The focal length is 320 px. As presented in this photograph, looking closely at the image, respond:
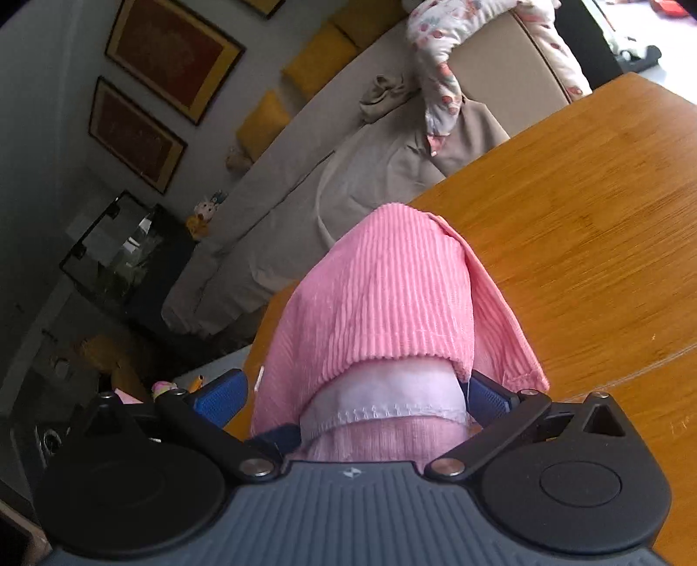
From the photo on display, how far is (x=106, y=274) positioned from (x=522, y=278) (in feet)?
10.29

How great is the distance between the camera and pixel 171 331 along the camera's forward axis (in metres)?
2.19

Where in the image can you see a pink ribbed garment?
(384, 301)

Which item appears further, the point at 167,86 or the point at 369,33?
the point at 167,86

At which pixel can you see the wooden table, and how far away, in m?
(588, 244), 0.153 m

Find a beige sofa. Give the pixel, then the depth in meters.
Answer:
(349, 174), 1.015 meters

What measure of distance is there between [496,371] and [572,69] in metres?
0.83

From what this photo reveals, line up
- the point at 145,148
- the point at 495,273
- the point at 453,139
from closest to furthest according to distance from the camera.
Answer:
1. the point at 495,273
2. the point at 453,139
3. the point at 145,148

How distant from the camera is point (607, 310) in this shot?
0.12 m

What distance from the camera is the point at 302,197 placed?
1.27 m

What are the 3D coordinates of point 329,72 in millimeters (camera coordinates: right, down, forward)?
(-112, -1088, 1305)

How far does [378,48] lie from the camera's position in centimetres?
108.7

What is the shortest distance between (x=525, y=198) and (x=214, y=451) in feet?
0.83

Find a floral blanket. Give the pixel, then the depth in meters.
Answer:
(440, 83), 0.602 meters

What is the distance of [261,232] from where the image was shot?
1620 millimetres

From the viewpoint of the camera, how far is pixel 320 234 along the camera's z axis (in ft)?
3.65

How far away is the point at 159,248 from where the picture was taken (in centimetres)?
236.5

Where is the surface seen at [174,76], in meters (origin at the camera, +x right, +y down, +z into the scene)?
(-1.164, -1.433, 1.513)

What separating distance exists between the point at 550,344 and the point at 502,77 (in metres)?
0.72

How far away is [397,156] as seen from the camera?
844 mm

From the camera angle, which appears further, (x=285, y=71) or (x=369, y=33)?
(x=285, y=71)
